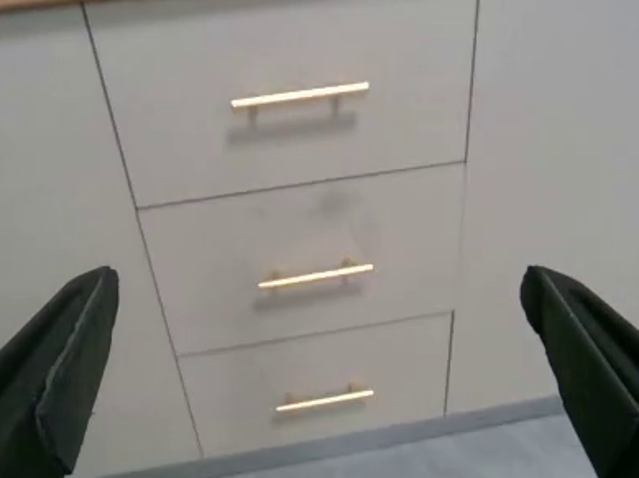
How far away does the drawers sit from the point where this was shot?
about 68.4 cm
What's the biggest dimension of the drawers?
about 39.2 cm
